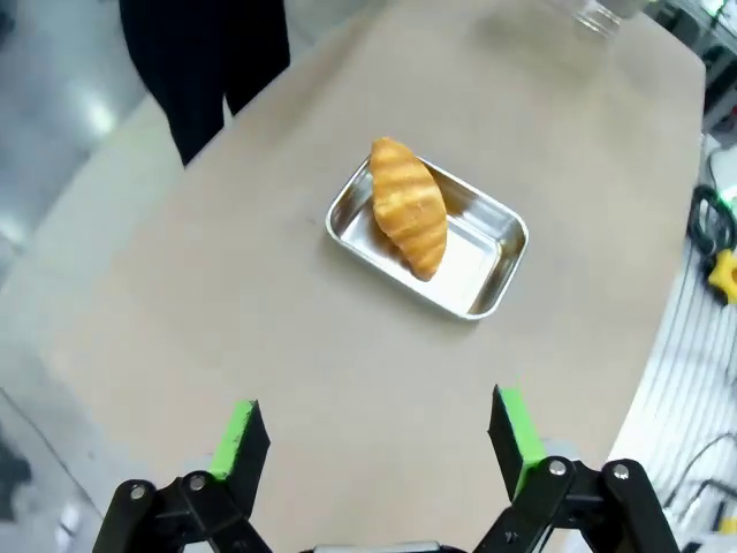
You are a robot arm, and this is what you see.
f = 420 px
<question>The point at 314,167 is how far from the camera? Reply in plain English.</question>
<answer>The point at 314,167 is at a depth of 47.0 centimeters.</answer>
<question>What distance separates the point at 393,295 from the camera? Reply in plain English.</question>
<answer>The range from the camera to the point at 393,295 is 43.2 centimeters.</answer>
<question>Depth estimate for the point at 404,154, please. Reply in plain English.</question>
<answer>The camera depth at the point at 404,154 is 39.7 centimeters.</answer>
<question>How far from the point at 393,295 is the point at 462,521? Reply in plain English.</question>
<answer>The straight-line distance between the point at 462,521 and the point at 393,295 is 24.5 centimeters.</answer>
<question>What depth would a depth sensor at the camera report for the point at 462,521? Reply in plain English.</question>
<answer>In this image, the depth of the point at 462,521 is roughly 36.6 centimeters.</answer>
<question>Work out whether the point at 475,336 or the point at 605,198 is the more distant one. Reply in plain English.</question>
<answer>Between the point at 475,336 and the point at 605,198, the object deeper in the scene is the point at 605,198.</answer>
